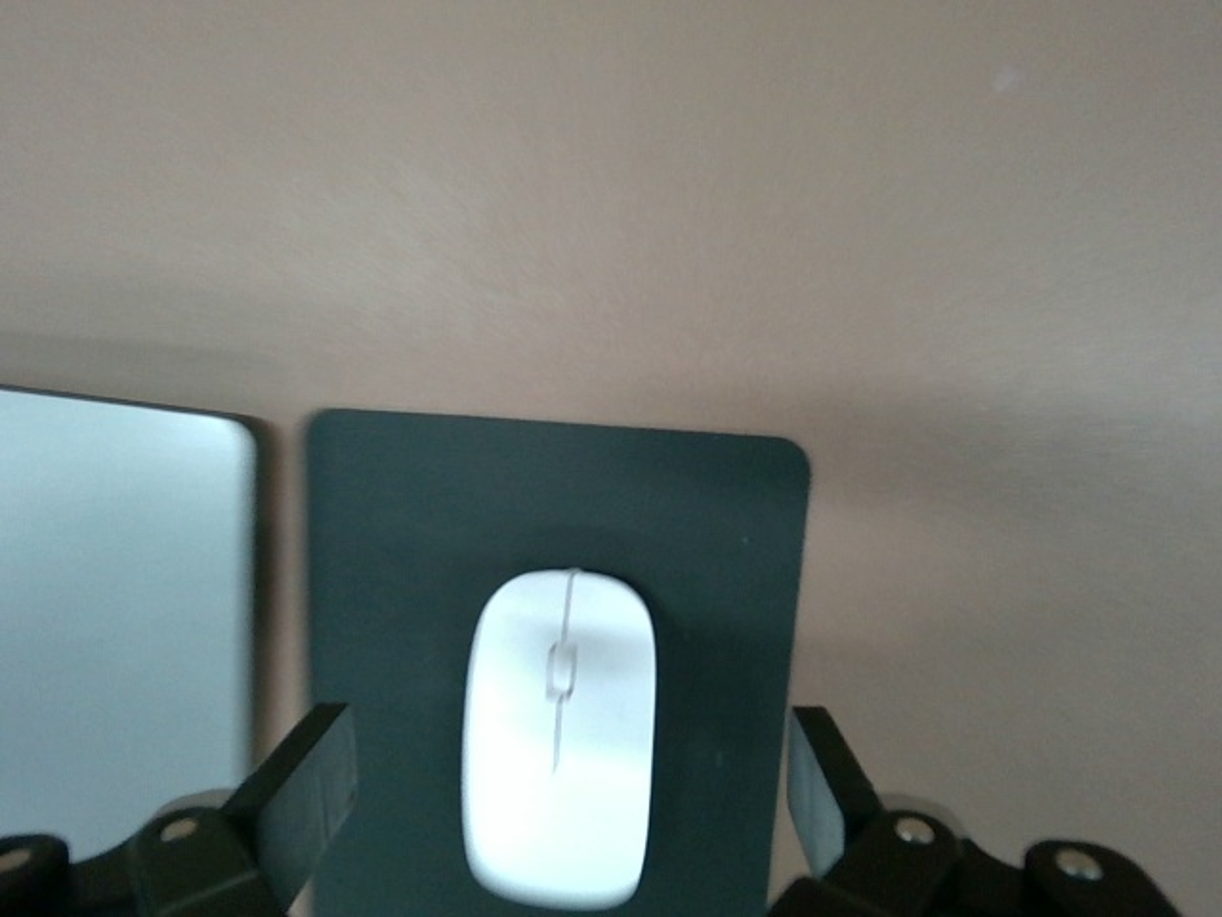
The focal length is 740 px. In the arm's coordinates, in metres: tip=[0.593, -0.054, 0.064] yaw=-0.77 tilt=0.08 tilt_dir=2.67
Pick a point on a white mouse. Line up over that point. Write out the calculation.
White mouse: pixel (562, 673)
Spot straight below the gripper: (595, 658)
Gap right in the picture ≈ -0.011 m
Gap up in the picture ≈ -0.005 m
Picture right, in the arm's axes = (cos(yaw), sin(yaw)) = (cos(-0.77), sin(-0.77)) = (0.718, -0.696)
Picture up, in the arm's axes = (-sin(yaw), cos(yaw)) = (0.696, 0.718)
Move = gap right × picture right + gap up × picture up = -0.011 × (0.718, -0.696) + (-0.005) × (0.696, 0.718) = (-0.011, 0.004) m
Goal = tip + move = (0.593, -0.054) + (-0.011, 0.004) = (0.582, -0.050) m
Length of the move = √((-0.011)² + 0.004²) = 0.012 m
Lined up already (within 0.02 m)? 0.012 < 0.02, so yes
